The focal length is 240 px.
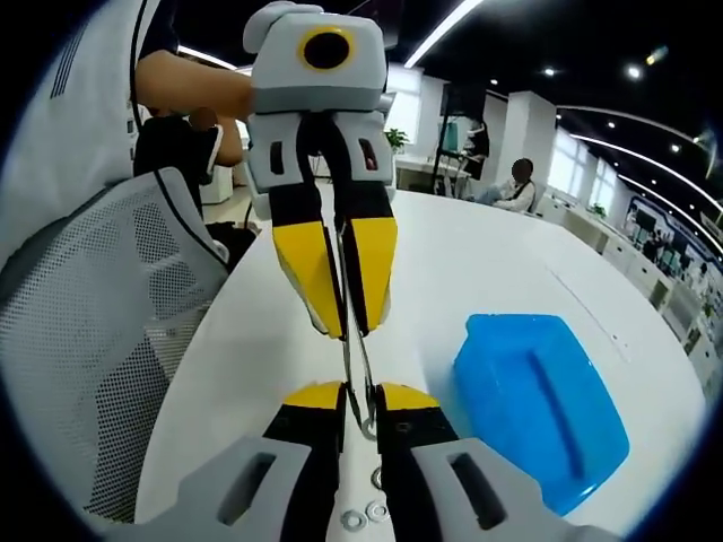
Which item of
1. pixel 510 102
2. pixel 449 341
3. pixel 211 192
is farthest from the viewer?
pixel 510 102

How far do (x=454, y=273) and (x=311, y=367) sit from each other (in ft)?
0.81

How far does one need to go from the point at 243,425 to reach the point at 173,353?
133 mm

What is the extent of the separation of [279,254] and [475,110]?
6.552 feet

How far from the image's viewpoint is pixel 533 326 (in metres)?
0.18

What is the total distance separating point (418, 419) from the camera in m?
0.07

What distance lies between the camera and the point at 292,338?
204 mm

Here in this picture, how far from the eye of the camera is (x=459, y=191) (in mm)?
2179

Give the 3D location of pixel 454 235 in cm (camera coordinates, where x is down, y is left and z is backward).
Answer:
(-8.5, -18.9, -46.8)

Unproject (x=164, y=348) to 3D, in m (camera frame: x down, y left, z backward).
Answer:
(0.075, 0.207, -0.176)

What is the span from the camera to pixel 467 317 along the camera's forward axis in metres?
0.25

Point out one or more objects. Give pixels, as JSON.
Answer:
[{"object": "tweezers", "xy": [356, 366]}]

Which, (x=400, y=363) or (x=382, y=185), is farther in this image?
(x=400, y=363)

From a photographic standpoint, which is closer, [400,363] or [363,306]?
[363,306]

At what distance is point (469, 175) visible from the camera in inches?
78.42

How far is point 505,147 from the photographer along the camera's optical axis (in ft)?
10.76

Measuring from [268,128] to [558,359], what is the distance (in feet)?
0.99

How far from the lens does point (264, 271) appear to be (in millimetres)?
286
